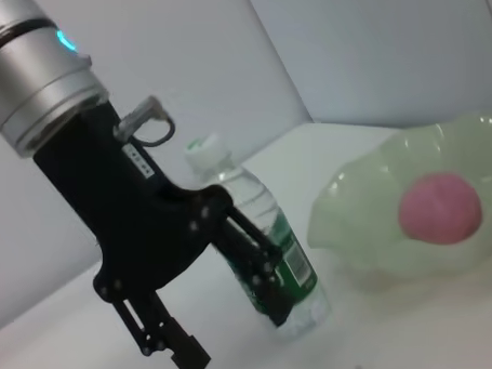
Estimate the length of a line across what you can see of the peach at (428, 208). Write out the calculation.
True size: about 6.3 cm
Edges: (399, 208), (481, 208)
Size in the image = 481 - 399 = 82 px
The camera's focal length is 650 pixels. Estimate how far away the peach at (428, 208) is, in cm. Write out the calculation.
Distance from the camera = focal length * true size / size in the image = 650 * 6.3 / 82 = 49.9 cm
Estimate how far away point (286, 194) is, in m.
0.80
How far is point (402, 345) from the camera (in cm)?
46.5
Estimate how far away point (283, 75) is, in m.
0.99
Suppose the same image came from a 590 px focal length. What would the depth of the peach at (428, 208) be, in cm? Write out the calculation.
Distance from the camera = focal length * true size / size in the image = 590 * 6.3 / 82 = 45.3 cm
